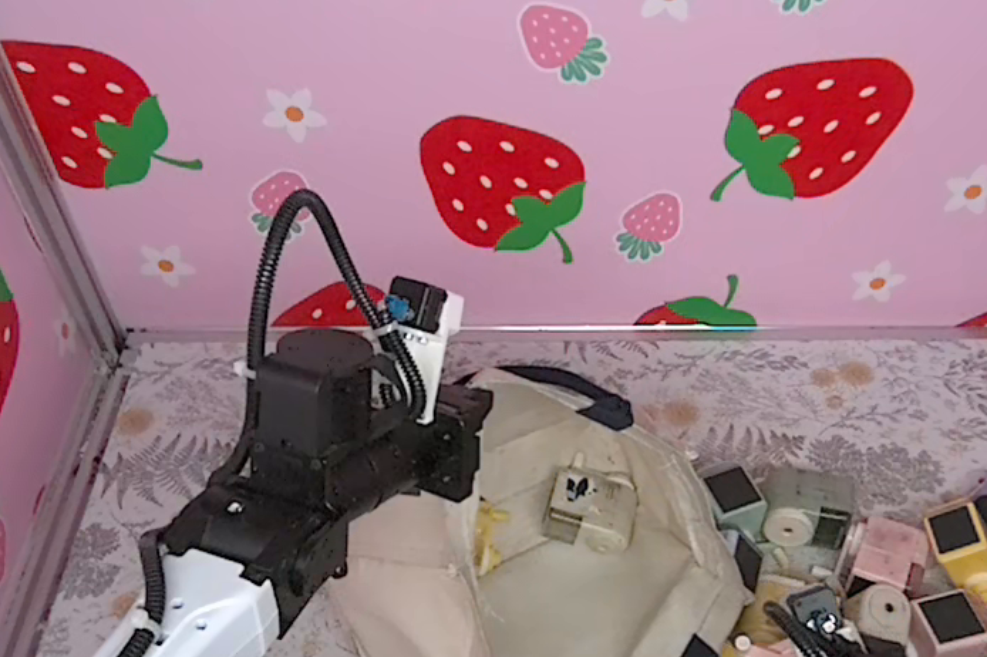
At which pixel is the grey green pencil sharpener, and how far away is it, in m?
(809, 515), 1.006 m
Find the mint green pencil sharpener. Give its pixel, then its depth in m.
(737, 499), 0.995 m
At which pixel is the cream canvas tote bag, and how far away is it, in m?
(551, 593), 1.036 m
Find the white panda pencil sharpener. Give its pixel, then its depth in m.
(588, 508), 1.013 m
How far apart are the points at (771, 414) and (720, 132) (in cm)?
31.4
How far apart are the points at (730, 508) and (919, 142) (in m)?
0.44
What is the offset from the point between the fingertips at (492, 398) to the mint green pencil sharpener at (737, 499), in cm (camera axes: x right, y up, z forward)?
22.4, -9.0, 20.1
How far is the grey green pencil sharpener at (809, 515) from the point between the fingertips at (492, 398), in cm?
37.9
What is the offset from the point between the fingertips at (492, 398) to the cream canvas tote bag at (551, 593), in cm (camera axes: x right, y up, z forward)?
4.5, -18.6, 24.2
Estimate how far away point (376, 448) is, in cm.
66.7
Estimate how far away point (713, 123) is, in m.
1.06
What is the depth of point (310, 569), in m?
0.58
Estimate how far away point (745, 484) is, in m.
1.01
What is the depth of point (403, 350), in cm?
66.3
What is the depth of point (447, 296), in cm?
69.4
